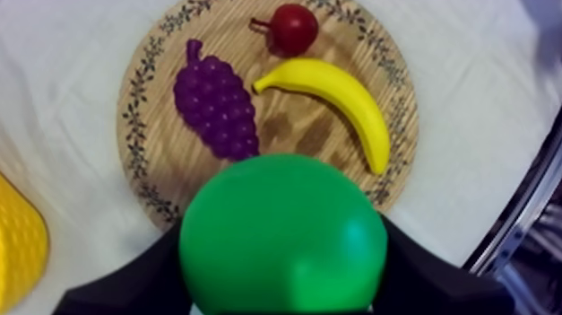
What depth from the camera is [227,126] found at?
1.071 ft

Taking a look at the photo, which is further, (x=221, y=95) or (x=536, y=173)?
(x=536, y=173)

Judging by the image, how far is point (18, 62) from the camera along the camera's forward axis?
36.2cm

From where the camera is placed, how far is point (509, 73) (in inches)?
14.82

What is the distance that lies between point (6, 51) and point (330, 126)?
1.506 feet

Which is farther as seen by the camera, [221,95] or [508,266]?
[508,266]

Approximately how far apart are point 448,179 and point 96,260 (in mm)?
438

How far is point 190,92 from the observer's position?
12.57 inches

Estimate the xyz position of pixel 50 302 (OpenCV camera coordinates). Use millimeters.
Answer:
(-316, 199, 366)

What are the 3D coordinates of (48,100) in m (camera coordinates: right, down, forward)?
(-0.296, -0.075, 0.366)

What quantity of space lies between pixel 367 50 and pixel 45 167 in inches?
16.58

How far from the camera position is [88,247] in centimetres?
37.0

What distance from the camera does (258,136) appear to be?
375mm

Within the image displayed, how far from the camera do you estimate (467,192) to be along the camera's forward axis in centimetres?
37.5

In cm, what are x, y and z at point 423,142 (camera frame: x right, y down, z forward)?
(16.4, -1.8, 37.5)

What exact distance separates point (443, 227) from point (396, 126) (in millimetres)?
135

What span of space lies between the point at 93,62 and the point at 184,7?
0.131 meters

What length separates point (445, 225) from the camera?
376mm

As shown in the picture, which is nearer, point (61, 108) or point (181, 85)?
point (181, 85)

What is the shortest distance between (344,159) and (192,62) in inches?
7.51

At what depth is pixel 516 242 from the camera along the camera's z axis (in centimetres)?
37.3
